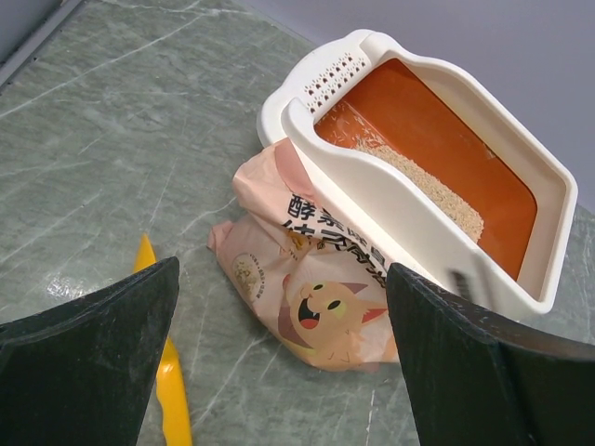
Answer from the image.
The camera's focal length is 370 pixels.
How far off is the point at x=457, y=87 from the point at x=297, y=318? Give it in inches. 14.5 inches.
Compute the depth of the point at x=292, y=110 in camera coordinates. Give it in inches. 14.6 inches.
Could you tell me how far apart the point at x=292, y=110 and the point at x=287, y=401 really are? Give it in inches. 12.1 inches.
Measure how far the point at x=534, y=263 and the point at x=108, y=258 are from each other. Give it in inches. 18.8 inches.
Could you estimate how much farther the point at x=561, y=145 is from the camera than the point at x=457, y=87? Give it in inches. 8.3 inches.
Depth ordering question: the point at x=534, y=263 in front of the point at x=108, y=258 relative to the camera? No.
